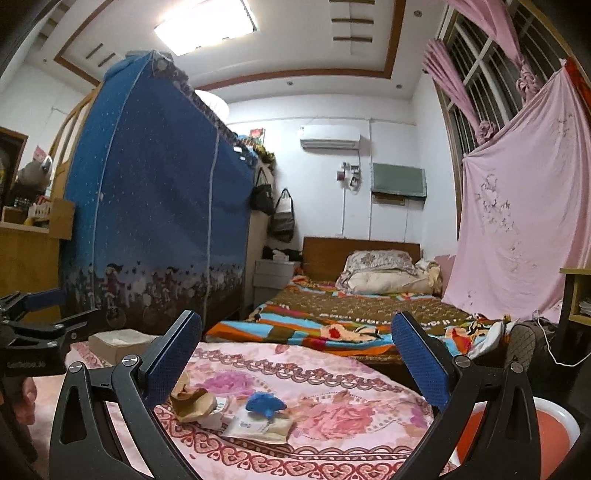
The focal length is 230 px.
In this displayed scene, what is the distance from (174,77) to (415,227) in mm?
2769

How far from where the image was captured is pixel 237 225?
1.796 metres

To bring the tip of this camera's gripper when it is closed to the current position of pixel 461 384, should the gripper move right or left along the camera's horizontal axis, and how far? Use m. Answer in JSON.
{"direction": "right", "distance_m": 0.054}

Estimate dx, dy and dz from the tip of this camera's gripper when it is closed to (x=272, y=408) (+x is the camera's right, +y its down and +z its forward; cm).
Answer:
(-2.5, 14.4, 7.6)

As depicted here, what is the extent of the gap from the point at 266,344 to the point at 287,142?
293.6 cm

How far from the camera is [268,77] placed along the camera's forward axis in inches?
100.66

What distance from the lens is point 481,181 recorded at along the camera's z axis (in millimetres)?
1212

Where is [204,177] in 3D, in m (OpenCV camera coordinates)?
(-0.537, -0.416, 1.254)

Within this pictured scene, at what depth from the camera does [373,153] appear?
104.04 inches

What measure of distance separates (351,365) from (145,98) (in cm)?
120.2

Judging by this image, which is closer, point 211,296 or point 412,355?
point 412,355

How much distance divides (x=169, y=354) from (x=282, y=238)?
2676 millimetres

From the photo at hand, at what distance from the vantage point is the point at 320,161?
9.069 feet

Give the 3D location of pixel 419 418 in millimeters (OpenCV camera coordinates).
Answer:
(155, 212, 186)

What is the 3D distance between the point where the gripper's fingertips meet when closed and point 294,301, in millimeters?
1342

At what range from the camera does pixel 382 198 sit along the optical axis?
2.595 metres

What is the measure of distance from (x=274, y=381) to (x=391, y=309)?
4.125ft

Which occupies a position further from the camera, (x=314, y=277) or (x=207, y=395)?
(x=314, y=277)

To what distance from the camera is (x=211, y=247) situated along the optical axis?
1.387 metres

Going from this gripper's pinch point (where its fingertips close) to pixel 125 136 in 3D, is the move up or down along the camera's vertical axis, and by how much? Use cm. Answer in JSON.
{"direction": "up", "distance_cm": 47.9}

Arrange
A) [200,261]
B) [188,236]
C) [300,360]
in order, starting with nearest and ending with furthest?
1. [300,360]
2. [188,236]
3. [200,261]

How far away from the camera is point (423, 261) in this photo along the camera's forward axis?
7.075ft

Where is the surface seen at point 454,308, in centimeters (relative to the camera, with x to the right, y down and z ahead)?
(110.9, 42.4, 123.6)

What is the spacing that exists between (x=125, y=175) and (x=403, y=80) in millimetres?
3305

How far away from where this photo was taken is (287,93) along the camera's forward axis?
2899 mm

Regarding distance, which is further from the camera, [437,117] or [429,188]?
[429,188]

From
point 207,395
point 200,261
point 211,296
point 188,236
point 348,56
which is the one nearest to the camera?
point 207,395
